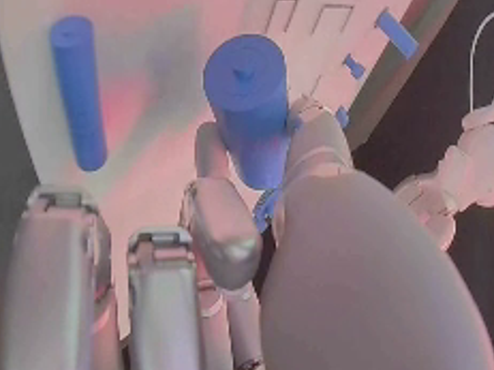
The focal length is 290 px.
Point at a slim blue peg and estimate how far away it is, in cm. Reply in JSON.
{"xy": [75, 88], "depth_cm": 7.5}
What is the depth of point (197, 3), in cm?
10.9
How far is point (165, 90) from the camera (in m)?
0.129
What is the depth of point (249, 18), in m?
0.138
